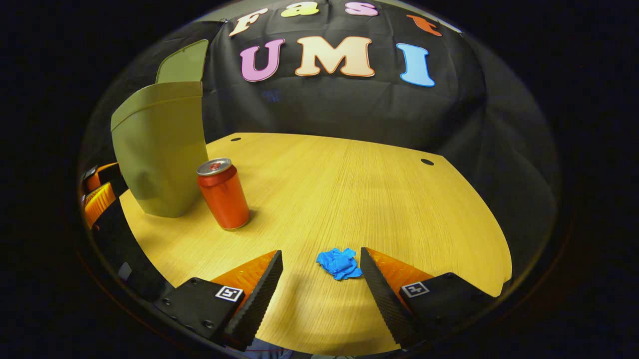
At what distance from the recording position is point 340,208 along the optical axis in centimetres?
26.8

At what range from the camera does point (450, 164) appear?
462mm

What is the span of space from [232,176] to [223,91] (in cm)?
96.8

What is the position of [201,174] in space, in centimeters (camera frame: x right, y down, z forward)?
(-13.9, -2.8, 16.6)

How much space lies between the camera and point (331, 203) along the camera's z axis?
0.279 m

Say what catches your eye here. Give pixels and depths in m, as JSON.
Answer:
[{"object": "blue crumpled paper", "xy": [340, 263], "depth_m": 0.161}, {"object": "red pop can", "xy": [223, 194], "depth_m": 0.187}, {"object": "wooden desktop", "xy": [349, 189], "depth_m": 0.315}]

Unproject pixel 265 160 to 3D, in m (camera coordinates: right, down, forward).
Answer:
(-0.142, -0.112, 0.452)

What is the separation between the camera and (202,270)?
0.152m

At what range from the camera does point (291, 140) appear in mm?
640

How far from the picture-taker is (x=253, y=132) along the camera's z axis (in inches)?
32.65

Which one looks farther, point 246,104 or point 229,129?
point 229,129

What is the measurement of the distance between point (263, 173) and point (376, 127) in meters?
0.527

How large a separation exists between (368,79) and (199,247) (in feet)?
2.640

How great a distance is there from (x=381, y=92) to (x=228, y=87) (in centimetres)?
84.4

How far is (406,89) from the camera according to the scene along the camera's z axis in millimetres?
461

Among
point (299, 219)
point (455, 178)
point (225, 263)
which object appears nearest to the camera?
point (225, 263)

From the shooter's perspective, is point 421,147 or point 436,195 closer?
point 436,195

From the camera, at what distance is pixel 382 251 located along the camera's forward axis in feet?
0.619
